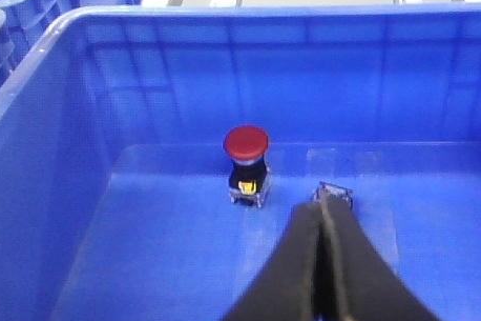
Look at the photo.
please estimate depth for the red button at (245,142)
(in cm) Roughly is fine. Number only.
44
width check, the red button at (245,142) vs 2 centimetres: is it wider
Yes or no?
Yes.
